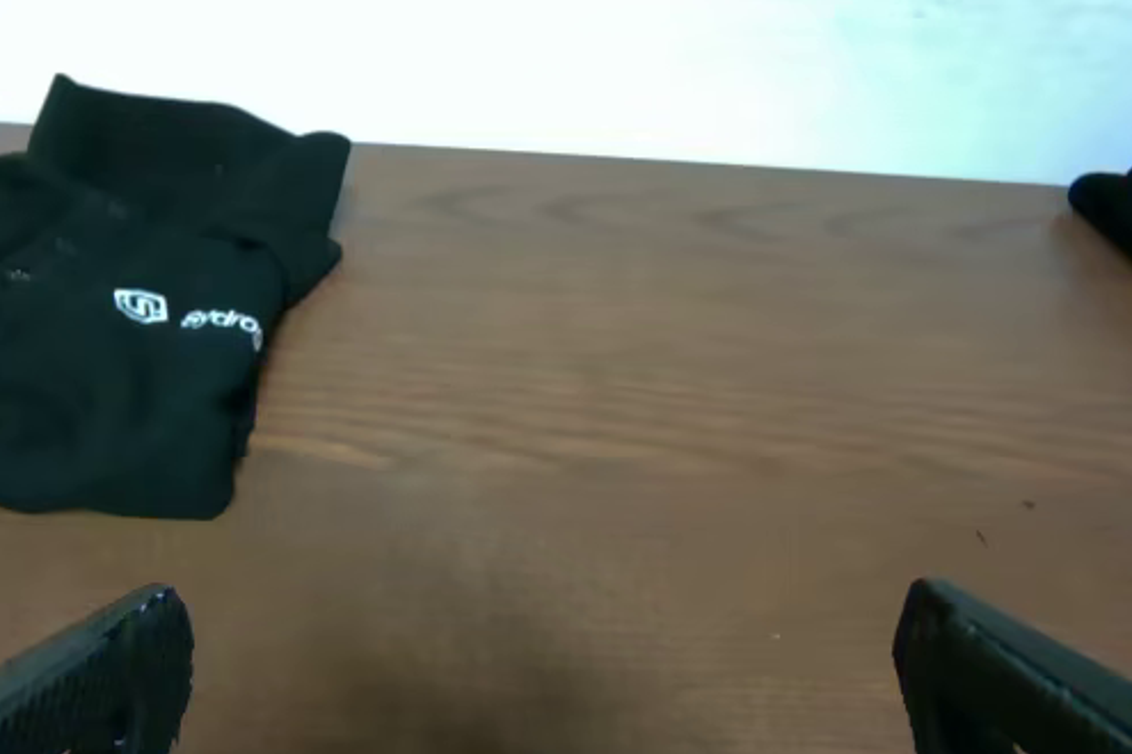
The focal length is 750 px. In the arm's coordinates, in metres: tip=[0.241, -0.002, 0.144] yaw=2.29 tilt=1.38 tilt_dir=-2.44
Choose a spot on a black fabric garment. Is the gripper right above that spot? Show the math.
Black fabric garment: at (37, 311)
Spot straight below the gripper: below the picture
Gap right in the picture ≈ -0.205 m
Gap up in the picture ≈ 0.213 m
Picture right, in the arm's axes = (cos(yaw), sin(yaw)) = (cos(2.29), sin(2.29)) = (-0.659, 0.752)
Picture up, in the arm's axes = (-sin(yaw), cos(yaw)) = (-0.752, -0.659)
Move = gap right × picture right + gap up × picture up = -0.205 × (-0.659, 0.752) + 0.213 × (-0.752, -0.659) = (-0.025, -0.295) m
New position = tip + move = (0.241, -0.002) + (-0.025, -0.295) = (0.216, -0.297) m
Length of the move = √((-0.025)² + (-0.295)²) = 0.296 m
Lined up (within 0.02 m)? 0.296 ≥ 0.02, so no
